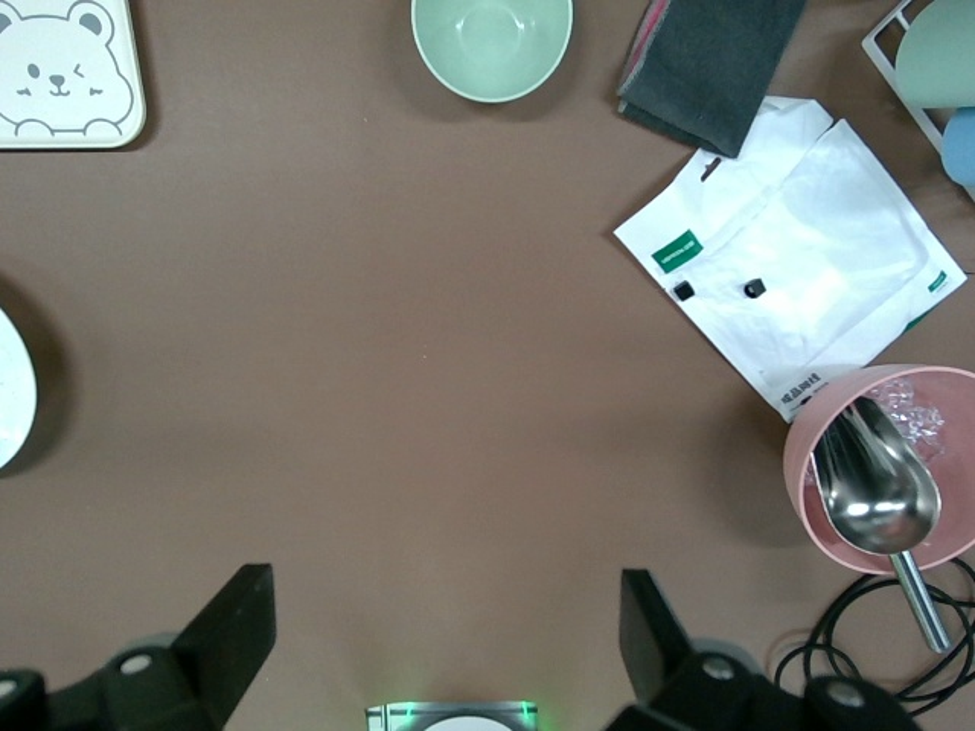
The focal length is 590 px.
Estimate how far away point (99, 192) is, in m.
0.509
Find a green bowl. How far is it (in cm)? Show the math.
Position in the image: (494, 44)
Edge pixels: (419, 51), (564, 51)
Apparent span = 564 − 419 = 145 px
Physical span ≈ 11.1 cm
Distance = focal length × physical span / apparent span = 590 × 11.1 / 145 = 45.2 cm
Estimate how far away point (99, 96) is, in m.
0.483
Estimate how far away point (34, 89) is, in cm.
48.1
